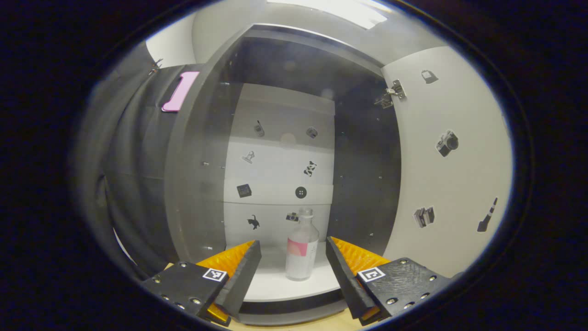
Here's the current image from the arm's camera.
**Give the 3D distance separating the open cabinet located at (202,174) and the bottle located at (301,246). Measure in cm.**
The distance is about 22.2 centimetres.

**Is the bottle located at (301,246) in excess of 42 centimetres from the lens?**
No.

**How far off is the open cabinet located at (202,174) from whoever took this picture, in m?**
0.195 metres, roughly.

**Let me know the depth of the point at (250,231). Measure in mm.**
It's 408 millimetres away.

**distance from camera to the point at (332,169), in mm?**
518 millimetres or so.

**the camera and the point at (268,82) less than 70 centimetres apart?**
Yes.

